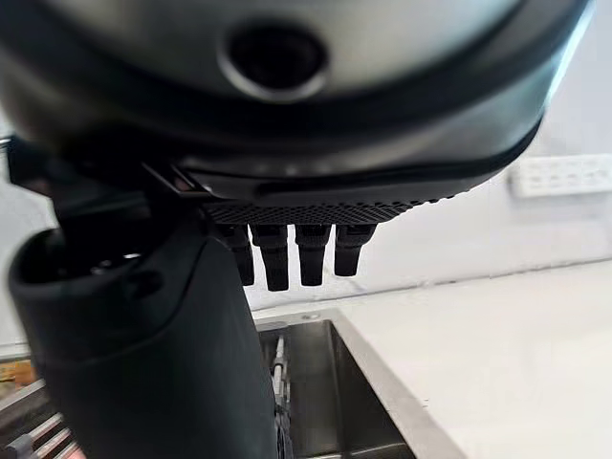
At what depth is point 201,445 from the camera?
2.42 inches

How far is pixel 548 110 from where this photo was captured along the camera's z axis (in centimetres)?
56.8

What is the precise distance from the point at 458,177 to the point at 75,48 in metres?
0.07

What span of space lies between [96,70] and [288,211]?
0.05 metres

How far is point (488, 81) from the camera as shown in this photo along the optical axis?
4.7 centimetres

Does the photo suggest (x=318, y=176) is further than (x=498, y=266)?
No

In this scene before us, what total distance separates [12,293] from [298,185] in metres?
0.05

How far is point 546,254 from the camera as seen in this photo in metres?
0.59

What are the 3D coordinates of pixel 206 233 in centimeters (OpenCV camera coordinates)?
(-2.2, -0.1, 6.4)

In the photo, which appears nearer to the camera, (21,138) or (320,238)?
(21,138)

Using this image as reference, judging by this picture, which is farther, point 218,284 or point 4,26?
point 218,284

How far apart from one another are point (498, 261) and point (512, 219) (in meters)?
0.09

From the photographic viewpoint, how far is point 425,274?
1.926 ft

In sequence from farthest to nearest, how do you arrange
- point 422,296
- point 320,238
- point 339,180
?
point 422,296, point 320,238, point 339,180

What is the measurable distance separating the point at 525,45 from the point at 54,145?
0.08 meters

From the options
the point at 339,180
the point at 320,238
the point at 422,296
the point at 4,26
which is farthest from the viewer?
the point at 422,296

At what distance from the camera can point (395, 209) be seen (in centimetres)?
8.6

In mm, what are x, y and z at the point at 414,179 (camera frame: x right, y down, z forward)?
(24, -13, 63)

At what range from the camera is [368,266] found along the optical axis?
0.58m

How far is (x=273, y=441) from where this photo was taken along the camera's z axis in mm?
97

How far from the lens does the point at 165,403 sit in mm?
55

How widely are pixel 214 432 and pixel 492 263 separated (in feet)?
2.16

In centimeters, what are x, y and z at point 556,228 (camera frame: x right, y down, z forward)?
(50.7, -2.3, 58.5)
